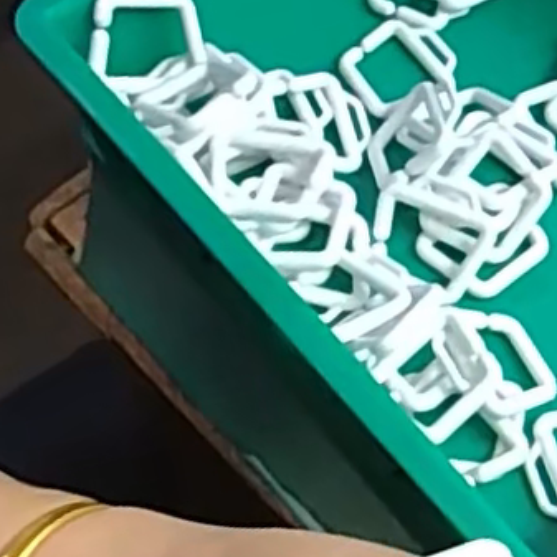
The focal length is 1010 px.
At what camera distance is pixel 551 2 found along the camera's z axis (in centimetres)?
52.1

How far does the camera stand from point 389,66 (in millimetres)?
526

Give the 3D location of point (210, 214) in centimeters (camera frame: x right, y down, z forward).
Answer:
(-2.5, -2.4, 39.3)

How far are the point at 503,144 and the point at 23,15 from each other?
8.25 inches

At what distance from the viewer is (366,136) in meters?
0.49

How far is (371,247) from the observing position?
0.45 meters

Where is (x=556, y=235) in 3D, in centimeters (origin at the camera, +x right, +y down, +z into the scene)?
(12.7, -2.0, 45.4)

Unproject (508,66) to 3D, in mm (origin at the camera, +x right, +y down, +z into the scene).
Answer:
(117, -107, 509)

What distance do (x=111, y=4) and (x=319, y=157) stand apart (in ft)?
0.36

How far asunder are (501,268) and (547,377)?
5.8cm

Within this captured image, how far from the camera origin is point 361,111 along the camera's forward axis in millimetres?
498

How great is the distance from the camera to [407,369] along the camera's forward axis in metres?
0.42

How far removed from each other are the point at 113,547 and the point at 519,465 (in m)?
0.18

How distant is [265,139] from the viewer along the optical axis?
1.508 ft

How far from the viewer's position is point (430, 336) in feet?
1.33

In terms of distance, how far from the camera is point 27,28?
0.45m

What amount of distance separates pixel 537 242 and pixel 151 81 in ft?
0.62

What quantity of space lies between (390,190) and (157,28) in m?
0.13
